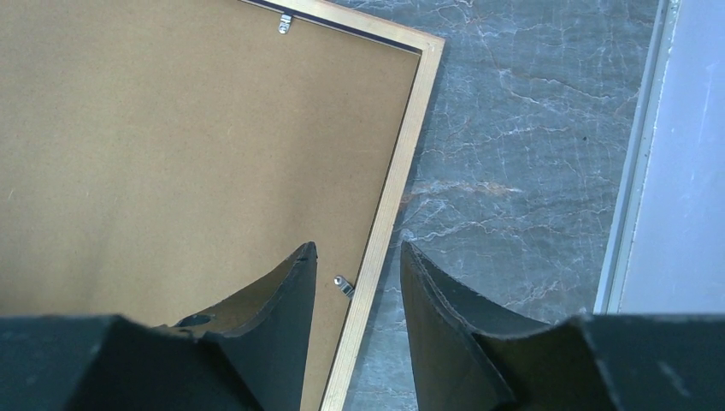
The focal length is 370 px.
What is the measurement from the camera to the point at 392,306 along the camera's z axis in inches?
11.59

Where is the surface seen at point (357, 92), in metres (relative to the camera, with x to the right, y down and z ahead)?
(-0.002, -0.092, 0.297)

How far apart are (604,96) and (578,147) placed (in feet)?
0.174

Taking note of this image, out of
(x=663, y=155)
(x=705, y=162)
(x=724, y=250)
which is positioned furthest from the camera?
(x=663, y=155)

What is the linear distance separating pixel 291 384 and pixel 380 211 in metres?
0.200

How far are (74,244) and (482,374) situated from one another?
1.059ft

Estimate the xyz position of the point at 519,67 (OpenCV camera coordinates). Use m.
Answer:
(0.137, -0.121, 0.317)

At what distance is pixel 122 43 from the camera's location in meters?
0.288

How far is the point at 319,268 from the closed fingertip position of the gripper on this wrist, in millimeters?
142

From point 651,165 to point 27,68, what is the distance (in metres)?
0.520

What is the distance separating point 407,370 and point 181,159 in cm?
24.1

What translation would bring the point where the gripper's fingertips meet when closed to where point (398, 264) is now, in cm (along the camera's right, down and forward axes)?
(3.2, 2.9, 14.8)

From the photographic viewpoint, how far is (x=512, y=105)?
1.031 feet

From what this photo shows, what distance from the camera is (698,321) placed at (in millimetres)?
33

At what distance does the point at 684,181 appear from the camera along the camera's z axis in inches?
12.00

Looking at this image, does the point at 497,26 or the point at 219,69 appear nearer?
the point at 219,69

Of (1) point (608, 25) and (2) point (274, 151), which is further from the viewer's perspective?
(1) point (608, 25)

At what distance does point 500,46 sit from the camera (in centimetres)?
31.8

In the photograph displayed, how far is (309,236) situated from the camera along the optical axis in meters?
0.286

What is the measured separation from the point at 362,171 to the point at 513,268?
0.484ft

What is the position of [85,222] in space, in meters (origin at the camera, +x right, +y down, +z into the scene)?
(-0.208, 0.011, 0.277)

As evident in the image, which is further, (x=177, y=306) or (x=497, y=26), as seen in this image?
(x=497, y=26)

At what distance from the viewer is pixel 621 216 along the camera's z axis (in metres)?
0.314

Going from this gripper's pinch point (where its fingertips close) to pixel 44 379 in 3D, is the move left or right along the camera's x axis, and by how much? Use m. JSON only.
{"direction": "left", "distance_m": 0.025}

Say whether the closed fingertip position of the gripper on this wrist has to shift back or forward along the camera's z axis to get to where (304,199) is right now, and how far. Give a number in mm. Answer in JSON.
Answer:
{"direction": "forward", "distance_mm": 138}

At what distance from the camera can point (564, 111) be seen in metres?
0.317

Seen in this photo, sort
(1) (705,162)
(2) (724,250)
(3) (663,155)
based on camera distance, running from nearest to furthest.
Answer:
(2) (724,250) < (1) (705,162) < (3) (663,155)
